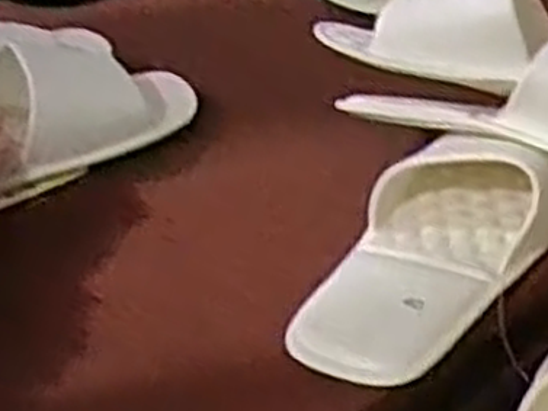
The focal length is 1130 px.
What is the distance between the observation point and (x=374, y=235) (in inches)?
23.74

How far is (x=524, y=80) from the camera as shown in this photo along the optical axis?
1.898 feet

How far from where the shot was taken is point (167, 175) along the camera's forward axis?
2.374 ft

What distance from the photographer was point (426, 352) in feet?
1.714

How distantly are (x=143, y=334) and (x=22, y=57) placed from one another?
8.60 inches

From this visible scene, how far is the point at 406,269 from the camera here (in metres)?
0.570

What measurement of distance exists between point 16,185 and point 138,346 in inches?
6.06

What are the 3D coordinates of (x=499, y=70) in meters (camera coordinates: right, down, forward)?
(0.118, -0.071, 0.588)

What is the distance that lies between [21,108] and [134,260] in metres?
0.132

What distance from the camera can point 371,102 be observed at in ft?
2.163

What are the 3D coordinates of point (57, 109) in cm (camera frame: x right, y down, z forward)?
(-13.1, -5.8, 69.9)

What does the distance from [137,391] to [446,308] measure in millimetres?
155

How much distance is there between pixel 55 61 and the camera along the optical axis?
72.5 cm

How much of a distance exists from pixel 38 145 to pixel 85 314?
144mm

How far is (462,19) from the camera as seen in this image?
585 mm

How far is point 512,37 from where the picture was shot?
0.584 metres

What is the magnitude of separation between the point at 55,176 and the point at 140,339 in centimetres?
15.7

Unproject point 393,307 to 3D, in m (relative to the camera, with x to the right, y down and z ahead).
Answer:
(0.058, 0.049, 0.545)
